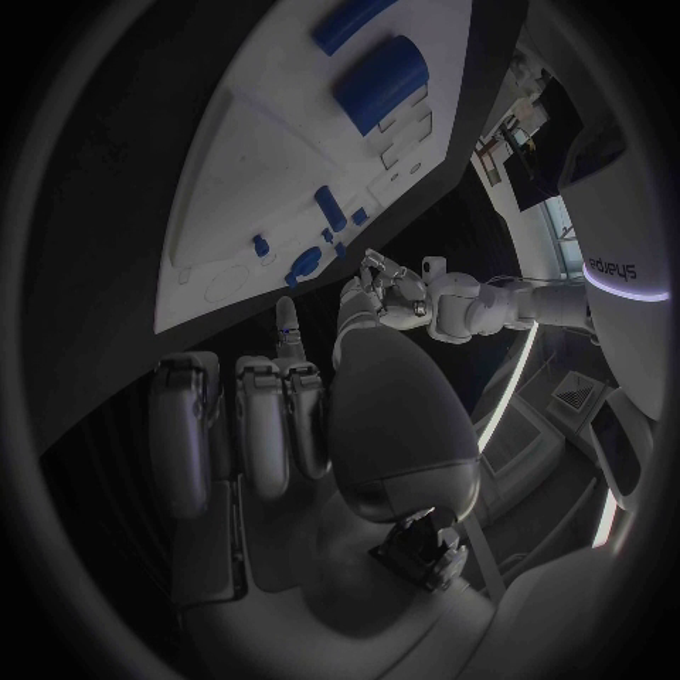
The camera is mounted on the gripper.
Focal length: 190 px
The surface at (x=259, y=296) — depth? 34.8 centimetres
How far does the camera sit from the surface at (x=469, y=227)? 128.0 centimetres
Range to the surface at (x=309, y=196)? 16.4 centimetres
For this image, determine the depth of the surface at (x=292, y=194). 14.6 centimetres
What depth would a depth sensor at the camera report for the surface at (x=366, y=240)? 52.3 centimetres
Which would the camera see as farther away: the surface at (x=347, y=190) or the surface at (x=254, y=140)? the surface at (x=347, y=190)
